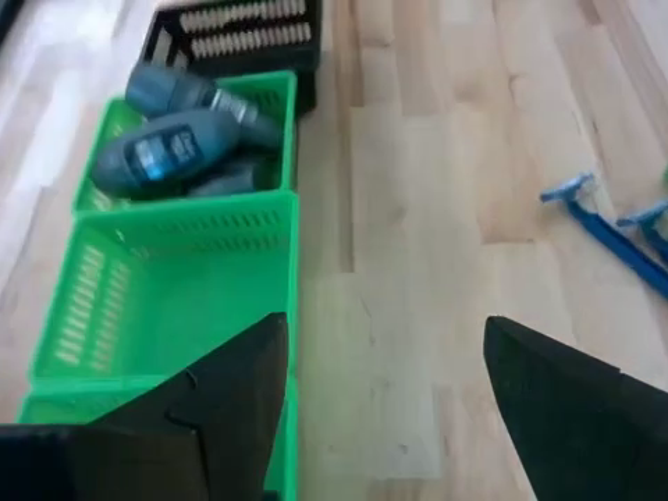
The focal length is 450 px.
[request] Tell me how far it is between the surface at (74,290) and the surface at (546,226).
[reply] 30.9cm
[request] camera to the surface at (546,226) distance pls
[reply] 30.0cm
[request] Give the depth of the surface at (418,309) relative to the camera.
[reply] 28.7cm
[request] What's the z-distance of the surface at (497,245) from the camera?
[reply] 30.0cm
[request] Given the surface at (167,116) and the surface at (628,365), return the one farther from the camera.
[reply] the surface at (167,116)
